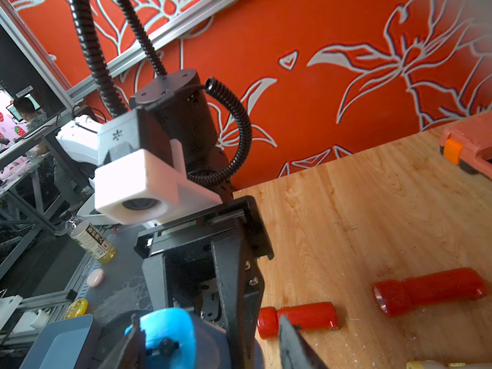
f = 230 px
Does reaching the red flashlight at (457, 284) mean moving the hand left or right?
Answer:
right
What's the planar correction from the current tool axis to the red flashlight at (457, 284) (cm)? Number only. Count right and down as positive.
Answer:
32.7, 14.2
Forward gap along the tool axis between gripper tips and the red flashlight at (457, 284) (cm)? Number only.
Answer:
17.6
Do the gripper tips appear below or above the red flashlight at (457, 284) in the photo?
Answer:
below
